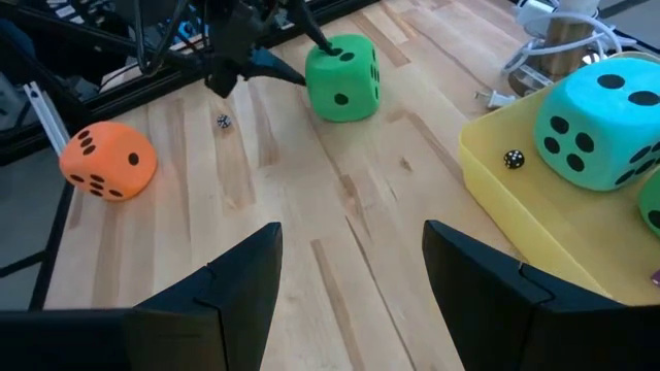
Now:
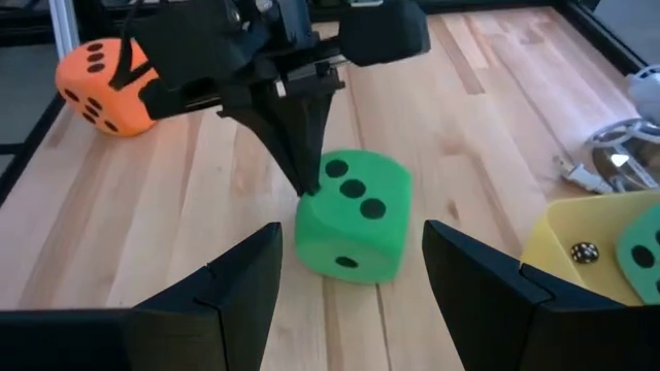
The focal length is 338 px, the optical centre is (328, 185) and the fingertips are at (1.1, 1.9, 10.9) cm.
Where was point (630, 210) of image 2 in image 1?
[532, 109]
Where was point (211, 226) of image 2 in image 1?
[217, 242]
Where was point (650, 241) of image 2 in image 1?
[550, 130]
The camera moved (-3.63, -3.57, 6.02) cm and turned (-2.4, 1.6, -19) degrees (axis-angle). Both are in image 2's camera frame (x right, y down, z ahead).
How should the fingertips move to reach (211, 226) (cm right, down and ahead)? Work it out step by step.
In image 1: (217, 242)
Lens distortion: small
Corrected for the turn = (217, 242) rotated by (2.4, -1.6, 19) degrees = (197, 187)
Shift in y = 187 - 226 = -39 px
Pixels from centre = 187 - 185 = 2 px
Depth = (focal length × move down - pixels from centre × move ahead) / shift = (338 × (-3.57) - 2 × 6.02) / (-39) = (-1206.66 - 12.04) / (-39) = -1218.7 / (-39) = 31.2 cm
Right of the camera = (x - centre x) × depth / focal length = (211 - 328) × 31.2 / 338 = -10.8 cm
Down from the camera = (y - centre y) × depth / focal length = (226 - 185) × 31.2 / 338 = 3.8 cm
From the fingertips = (right, down, depth) - fingertips = (-10.8, 3.8, 31.2) - (1.1, 1.9, 10.9) = (-11.9, 1.9, 20.3) cm
Between the fingers? no
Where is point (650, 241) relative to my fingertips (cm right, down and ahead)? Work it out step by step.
In image 1: (550, 130)
Lens distortion: small
Corrected for the turn = (550, 130) rotated by (2.4, -1.6, 19) degrees = (545, 190)
Shift in x = 545 - 650 = -105 px
Pixels from centre = 545 - 328 = 217 px
Depth = (focal length × move right - pixels from centre × move ahead) / shift = (338 × (-3.63) - 217 × 6.02) / (-105) = (-1226.94 - 1306.34) / (-105) = -2533.28 / (-105) = 24.1 cm
Right of the camera ≈ 23.3 cm
Down from the camera ≈ 4.1 cm
From the fingertips = (right, down, depth) - fingertips = (23.3, 4.1, 24.1) - (1.1, 1.9, 10.9) = (22.2, 2.2, 13.2) cm
Between the fingers? no
